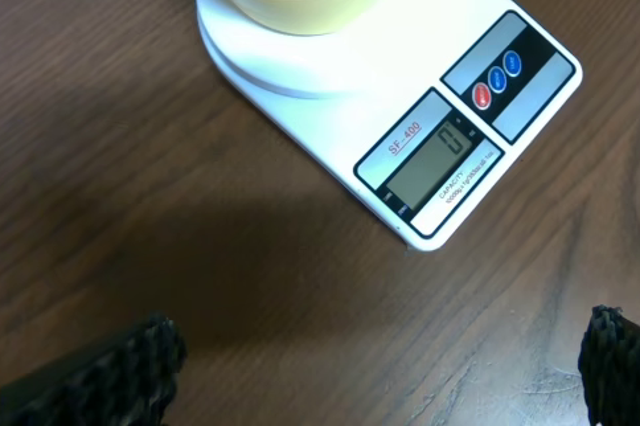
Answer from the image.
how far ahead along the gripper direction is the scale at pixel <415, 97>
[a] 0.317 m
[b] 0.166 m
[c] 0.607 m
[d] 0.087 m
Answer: [b] 0.166 m
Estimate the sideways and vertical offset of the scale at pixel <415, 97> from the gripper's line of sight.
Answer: 0.017 m right; 0.013 m up
